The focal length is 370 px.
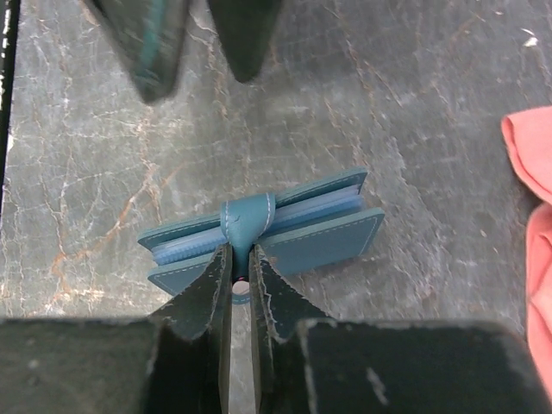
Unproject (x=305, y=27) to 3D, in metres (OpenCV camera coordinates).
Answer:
(0.019, -0.115, 0.239)

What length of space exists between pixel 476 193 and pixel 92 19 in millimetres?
267

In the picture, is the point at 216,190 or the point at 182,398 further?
the point at 216,190

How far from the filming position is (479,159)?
234 millimetres

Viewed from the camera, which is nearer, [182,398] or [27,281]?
[182,398]

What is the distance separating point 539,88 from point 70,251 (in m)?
0.305

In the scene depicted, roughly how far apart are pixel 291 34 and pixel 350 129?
72mm

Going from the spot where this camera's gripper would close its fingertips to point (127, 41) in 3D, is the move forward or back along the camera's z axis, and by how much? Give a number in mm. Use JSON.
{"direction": "back", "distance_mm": 34}

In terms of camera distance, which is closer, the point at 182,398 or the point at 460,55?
the point at 182,398

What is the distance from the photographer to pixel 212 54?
0.775ft

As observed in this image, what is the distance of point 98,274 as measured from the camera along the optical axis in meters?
0.222

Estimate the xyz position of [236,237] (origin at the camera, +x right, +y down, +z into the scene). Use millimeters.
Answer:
(-15, 11, 139)

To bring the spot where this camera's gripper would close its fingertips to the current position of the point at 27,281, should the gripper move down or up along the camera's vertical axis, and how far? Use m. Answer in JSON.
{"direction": "down", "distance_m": 0.030}

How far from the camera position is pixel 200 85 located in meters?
0.234

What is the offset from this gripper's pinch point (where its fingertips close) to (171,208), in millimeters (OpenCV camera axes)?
(-51, -16, 78)

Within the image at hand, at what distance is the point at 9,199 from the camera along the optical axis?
22.4 centimetres

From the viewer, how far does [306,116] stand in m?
0.234

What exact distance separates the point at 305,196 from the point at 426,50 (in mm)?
146

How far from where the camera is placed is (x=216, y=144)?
231 millimetres

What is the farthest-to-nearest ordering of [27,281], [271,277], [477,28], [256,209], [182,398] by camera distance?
[477,28]
[27,281]
[256,209]
[271,277]
[182,398]

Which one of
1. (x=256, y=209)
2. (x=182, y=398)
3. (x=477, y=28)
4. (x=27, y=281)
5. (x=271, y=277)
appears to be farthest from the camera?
(x=477, y=28)

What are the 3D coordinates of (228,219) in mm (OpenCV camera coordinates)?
(-18, 5, 141)

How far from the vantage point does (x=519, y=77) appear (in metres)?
0.239

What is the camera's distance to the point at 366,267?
0.744ft

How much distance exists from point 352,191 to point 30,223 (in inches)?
7.80

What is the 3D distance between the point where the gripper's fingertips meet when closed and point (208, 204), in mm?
86

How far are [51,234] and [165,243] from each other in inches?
4.49
